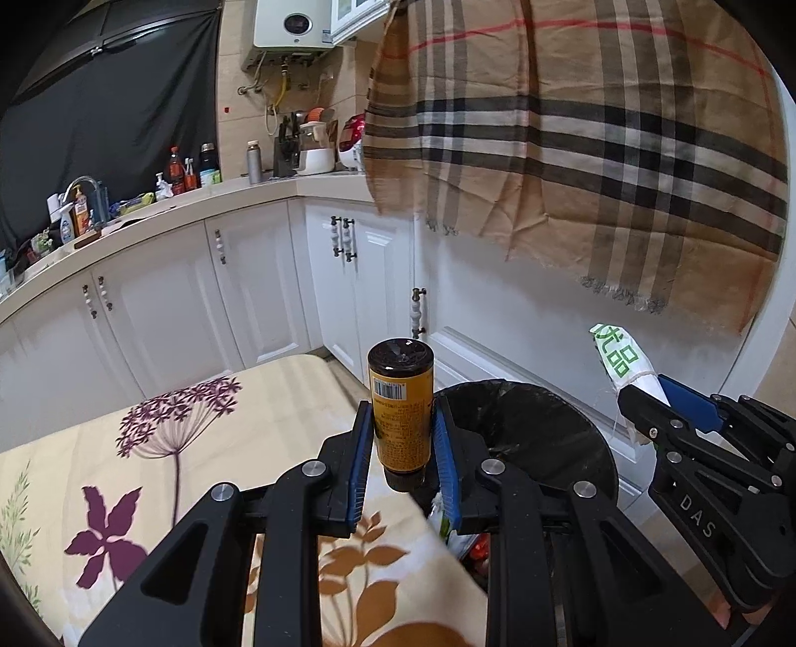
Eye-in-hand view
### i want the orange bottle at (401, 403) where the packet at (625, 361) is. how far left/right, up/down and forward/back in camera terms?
Right by 12.9 centimeters, up by 0.7 centimeters, forward by 4.4 centimeters

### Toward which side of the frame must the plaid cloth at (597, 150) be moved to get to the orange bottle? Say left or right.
Left

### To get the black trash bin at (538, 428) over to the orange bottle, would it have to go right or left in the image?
Left

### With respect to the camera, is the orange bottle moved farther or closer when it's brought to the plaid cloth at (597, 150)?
Farther

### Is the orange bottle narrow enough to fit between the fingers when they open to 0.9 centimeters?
No

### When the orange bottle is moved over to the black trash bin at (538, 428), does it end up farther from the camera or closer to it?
Farther

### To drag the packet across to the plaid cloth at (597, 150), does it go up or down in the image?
Up

